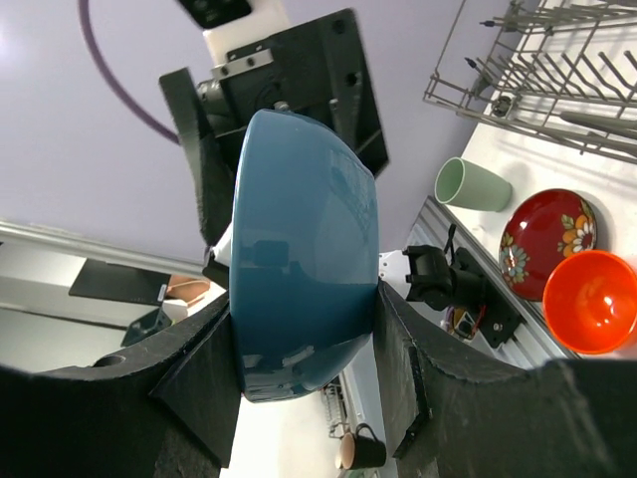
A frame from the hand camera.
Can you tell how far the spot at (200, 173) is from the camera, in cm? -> The spot at (200, 173) sits about 24.5 cm away.
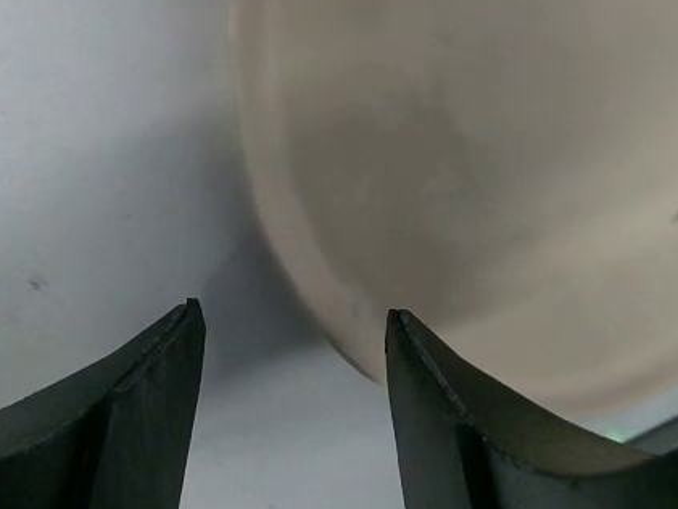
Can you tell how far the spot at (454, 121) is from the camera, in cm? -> The spot at (454, 121) sits about 15.5 cm away.
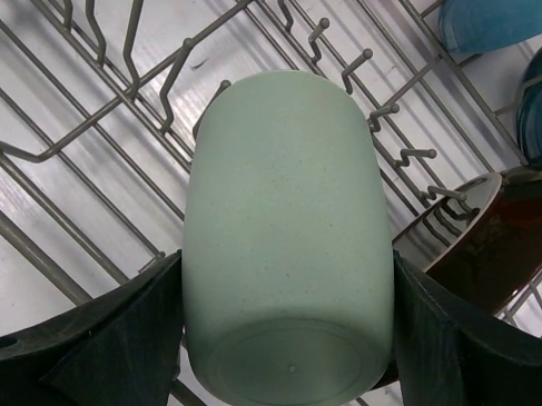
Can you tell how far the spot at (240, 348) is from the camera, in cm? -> The spot at (240, 348) sits about 11.1 cm away.
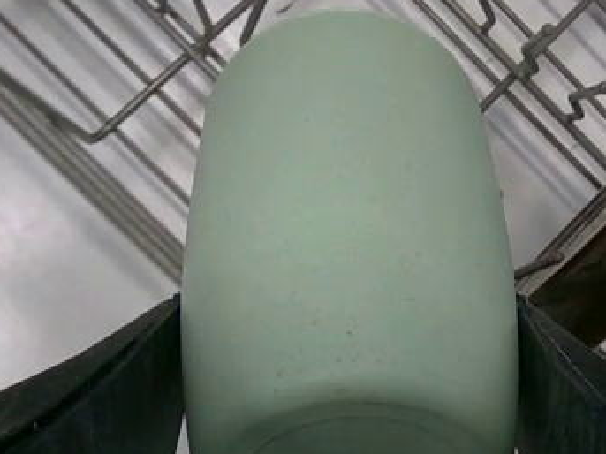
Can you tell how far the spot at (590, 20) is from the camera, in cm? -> The spot at (590, 20) sits about 34.9 cm away.
